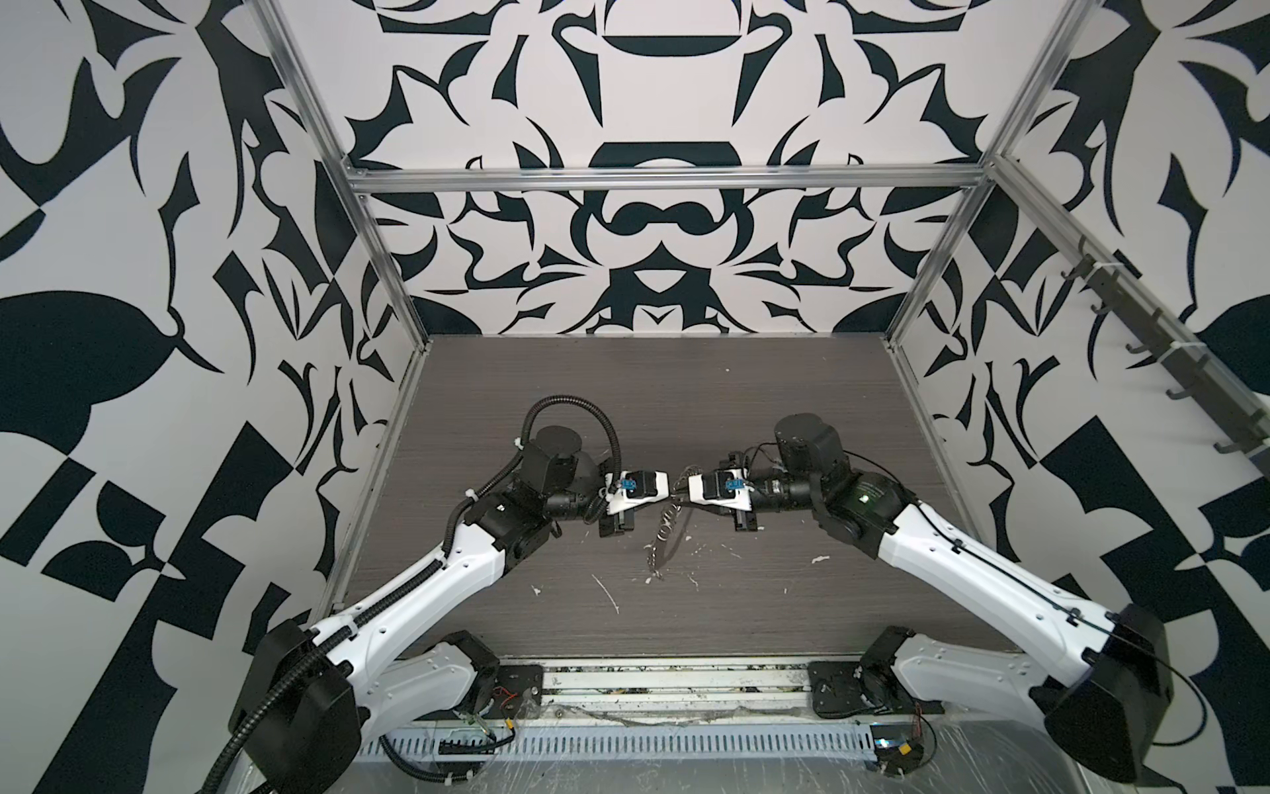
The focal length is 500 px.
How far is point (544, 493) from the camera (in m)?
0.590
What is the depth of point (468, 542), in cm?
54.2
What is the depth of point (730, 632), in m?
0.814
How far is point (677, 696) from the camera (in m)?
0.757
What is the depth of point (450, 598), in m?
0.504
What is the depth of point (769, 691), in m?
0.767
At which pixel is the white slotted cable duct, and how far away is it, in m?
(626, 742), 0.717 m
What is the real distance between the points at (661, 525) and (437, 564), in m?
0.317
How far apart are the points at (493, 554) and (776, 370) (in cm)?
85.0
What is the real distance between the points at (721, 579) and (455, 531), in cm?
50.3
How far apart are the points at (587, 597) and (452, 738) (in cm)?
27.2
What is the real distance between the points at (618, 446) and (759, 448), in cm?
17.4
